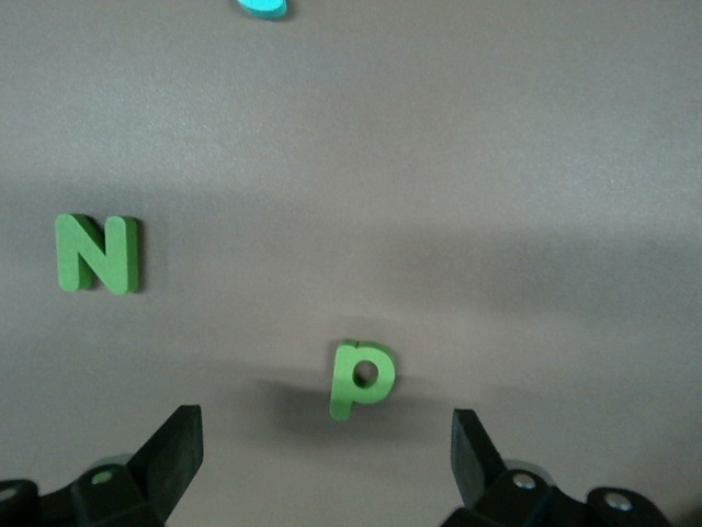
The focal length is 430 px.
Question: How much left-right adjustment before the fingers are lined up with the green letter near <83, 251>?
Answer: left: 3.8 in

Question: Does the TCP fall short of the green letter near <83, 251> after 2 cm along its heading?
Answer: no

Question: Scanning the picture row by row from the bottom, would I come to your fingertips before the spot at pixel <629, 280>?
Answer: yes

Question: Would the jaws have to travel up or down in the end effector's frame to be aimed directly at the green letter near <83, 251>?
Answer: up

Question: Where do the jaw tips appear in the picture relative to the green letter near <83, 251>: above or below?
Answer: below

